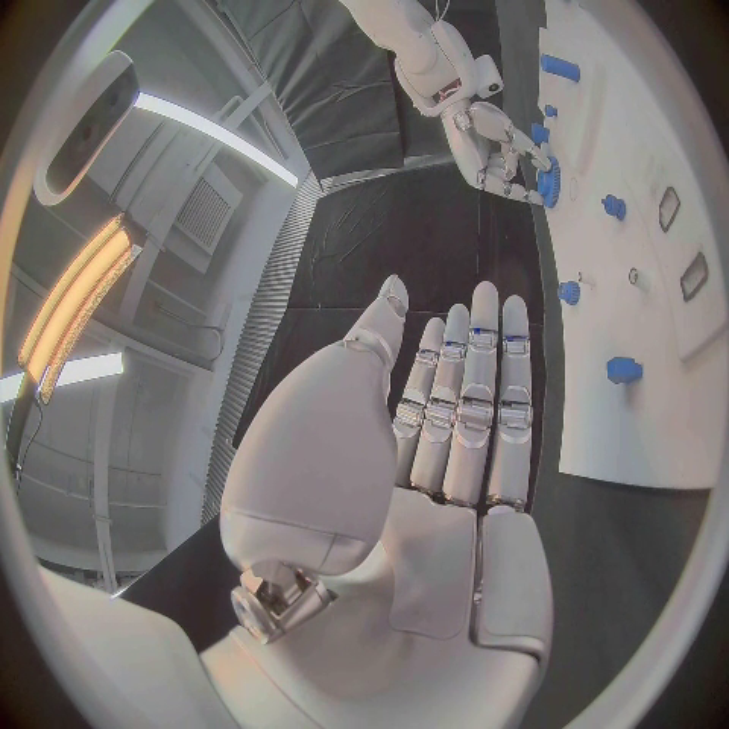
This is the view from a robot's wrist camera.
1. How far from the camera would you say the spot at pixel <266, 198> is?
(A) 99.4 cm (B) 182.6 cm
(B) 182.6 cm
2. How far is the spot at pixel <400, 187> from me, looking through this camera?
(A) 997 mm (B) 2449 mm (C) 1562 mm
(A) 997 mm
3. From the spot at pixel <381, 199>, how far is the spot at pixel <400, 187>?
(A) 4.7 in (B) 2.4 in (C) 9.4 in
(A) 4.7 in
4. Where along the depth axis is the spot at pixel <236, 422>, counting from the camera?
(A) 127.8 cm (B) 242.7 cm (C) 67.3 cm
(A) 127.8 cm
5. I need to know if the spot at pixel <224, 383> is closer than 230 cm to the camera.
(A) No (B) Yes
(B) Yes
